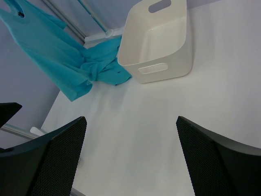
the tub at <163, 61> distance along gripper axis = 25.3 cm
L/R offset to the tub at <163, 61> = right 8.2 cm
